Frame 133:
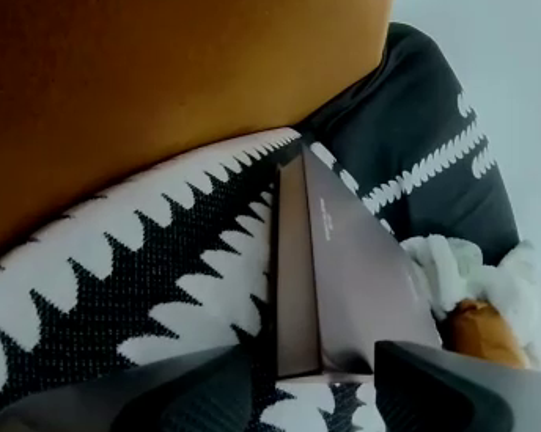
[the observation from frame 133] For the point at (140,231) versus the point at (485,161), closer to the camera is the point at (140,231).
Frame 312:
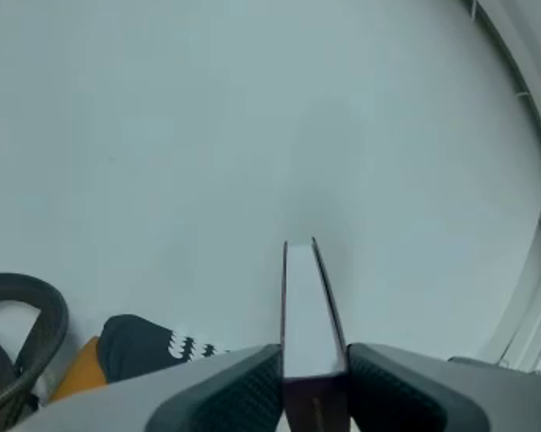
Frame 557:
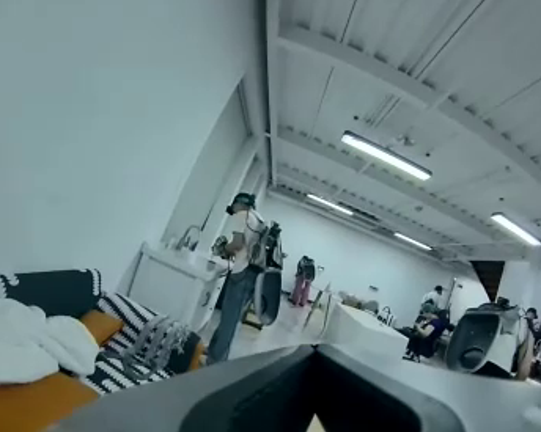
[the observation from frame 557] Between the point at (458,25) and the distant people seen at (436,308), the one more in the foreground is the point at (458,25).
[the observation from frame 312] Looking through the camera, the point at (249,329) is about 70.3 cm away.
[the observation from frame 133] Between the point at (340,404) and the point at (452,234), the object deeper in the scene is the point at (452,234).
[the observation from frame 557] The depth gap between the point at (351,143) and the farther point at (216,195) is 69.3 cm.
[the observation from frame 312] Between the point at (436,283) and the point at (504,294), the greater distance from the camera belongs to the point at (504,294).
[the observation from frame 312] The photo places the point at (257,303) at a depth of 70.4 cm.
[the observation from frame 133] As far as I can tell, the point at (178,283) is 9.5 cm from the camera.
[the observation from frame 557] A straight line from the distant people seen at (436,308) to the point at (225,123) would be 384.9 cm long.
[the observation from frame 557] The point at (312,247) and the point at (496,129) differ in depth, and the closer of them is the point at (496,129).
